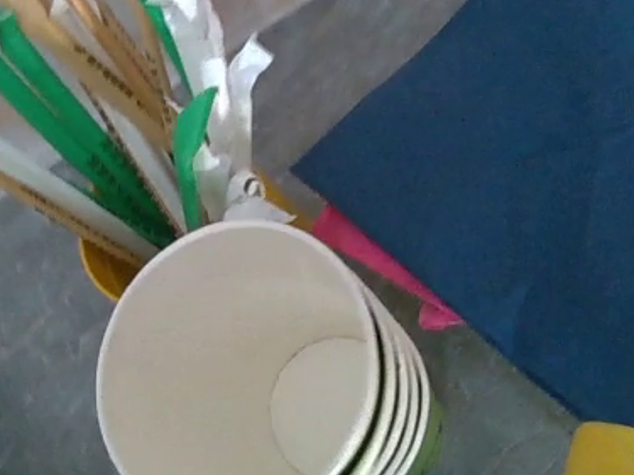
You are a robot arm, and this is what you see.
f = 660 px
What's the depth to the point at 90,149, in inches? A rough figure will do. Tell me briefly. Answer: In camera coordinates, the point at 90,149 has a depth of 12 in.
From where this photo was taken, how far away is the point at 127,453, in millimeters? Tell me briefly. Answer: The point at 127,453 appears at a camera distance of 201 mm.
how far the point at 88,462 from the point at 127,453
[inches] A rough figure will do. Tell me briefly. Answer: distance from the point at 88,462 to the point at 127,453 is roughly 9 in
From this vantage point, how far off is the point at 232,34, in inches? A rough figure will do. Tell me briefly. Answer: In camera coordinates, the point at 232,34 has a depth of 19 in.
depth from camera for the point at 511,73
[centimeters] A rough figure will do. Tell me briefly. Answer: The point at 511,73 appears at a camera distance of 32 cm.
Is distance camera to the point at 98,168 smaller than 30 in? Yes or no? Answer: yes
